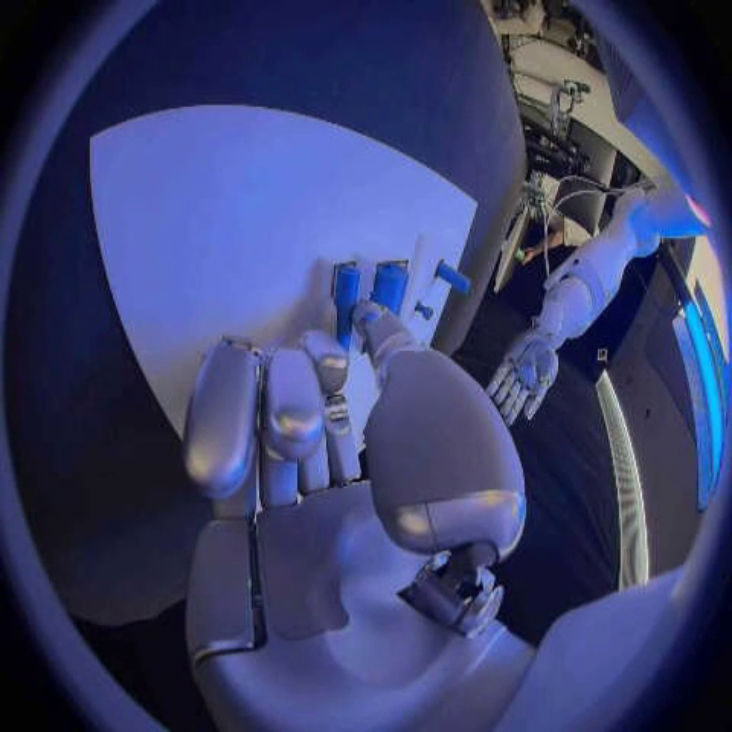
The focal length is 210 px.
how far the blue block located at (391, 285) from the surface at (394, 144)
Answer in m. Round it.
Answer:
0.09 m
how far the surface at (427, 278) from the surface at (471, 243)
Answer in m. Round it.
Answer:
0.17 m
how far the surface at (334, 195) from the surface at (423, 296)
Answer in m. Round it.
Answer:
0.17 m
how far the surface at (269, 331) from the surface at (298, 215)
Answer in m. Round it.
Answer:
0.06 m
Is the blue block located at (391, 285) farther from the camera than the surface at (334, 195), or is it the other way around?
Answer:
the blue block located at (391, 285)
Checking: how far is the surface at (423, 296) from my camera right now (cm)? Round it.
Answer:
25 cm
